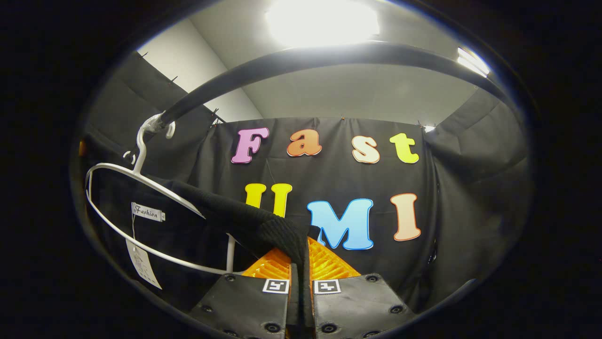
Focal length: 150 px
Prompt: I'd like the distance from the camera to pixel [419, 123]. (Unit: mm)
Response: It's about 899 millimeters away.

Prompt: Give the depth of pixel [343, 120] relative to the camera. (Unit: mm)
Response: 1060 millimeters from the camera.

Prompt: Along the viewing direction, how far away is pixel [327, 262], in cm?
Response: Maybe 9.1 centimeters.

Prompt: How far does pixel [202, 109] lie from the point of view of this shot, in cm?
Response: I'd estimate 104.1 centimeters.

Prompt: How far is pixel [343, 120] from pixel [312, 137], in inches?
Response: approx 12.3 inches

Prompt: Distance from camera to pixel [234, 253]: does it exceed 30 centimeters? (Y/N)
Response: N

